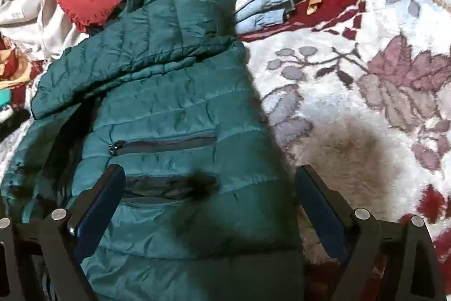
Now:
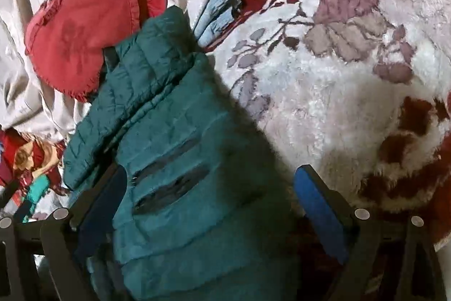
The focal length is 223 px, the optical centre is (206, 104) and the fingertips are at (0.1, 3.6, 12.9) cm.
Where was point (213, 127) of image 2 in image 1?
[239, 138]
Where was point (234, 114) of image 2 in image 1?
[267, 132]
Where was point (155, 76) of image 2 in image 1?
[182, 42]
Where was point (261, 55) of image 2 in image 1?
[308, 75]
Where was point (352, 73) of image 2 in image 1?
[394, 139]
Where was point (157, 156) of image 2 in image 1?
[153, 135]
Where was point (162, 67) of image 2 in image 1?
[193, 36]
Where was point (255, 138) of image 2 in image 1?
[285, 168]
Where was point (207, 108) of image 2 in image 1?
[237, 110]
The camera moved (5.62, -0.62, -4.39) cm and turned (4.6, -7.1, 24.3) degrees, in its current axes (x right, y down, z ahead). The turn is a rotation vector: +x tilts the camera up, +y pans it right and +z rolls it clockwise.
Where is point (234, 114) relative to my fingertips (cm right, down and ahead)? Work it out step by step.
In image 1: (267, 132)
Lens distortion: small
With the camera's turn undone = (267, 132) rotated by (-4.6, 7.1, -24.3) degrees = (308, 116)
Disparity in x = 308 - 234 = 74 px
Pixels from centre = 308 - 206 = 102 px
Depth = (focal length * move right - pixels from centre * move ahead) / disparity = (223 * 5.62 - 102 * (-4.39)) / 74 = (1253.26 - (-447.78)) / 74 = 1701.04 / 74 = 23.0 cm
Right of the camera = (x - centre x) * depth / focal length = (234 - 206) * 23.0 / 223 = 2.9 cm
Down from the camera = (y - centre y) * depth / focal length = (114 - 104) * 23.0 / 223 = 1.0 cm
Offset = (right, down, depth) - fingertips = (2.9, 1.0, 23.0) - (0.1, 3.6, 12.9) = (2.8, -2.6, 10.1) cm
Would closing now pinch that exact spot? no
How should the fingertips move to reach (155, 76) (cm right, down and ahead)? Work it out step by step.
In image 1: (182, 42)
Lens distortion: small
With the camera's turn undone = (182, 42) rotated by (-4.6, 7.1, -24.3) degrees = (190, 70)
Disparity in x = 190 - 155 = 35 px
Pixels from centre = 190 - 206 = -16 px
Depth = (focal length * move right - pixels from centre * move ahead) / disparity = (223 * 5.62 - (-16) * (-4.39)) / 35 = (1253.26 - 70.24) / 35 = 1183.02 / 35 = 33.8 cm
Right of the camera = (x - centre x) * depth / focal length = (155 - 206) * 33.8 / 223 = -7.7 cm
Down from the camera = (y - centre y) * depth / focal length = (76 - 104) * 33.8 / 223 = -4.2 cm
Offset = (right, down, depth) - fingertips = (-7.7, -4.2, 33.8) - (0.1, 3.6, 12.9) = (-7.8, -7.8, 20.9) cm
Would closing now pinch that exact spot? no
